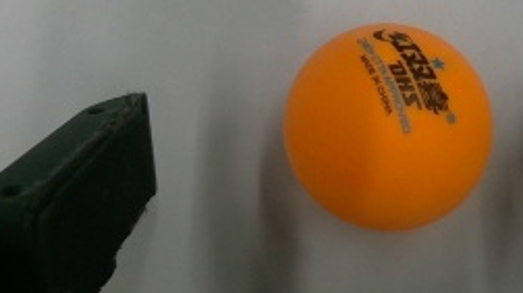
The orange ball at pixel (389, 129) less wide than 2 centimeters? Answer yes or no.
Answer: no
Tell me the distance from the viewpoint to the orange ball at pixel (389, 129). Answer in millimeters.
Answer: Roughly 71 millimeters.
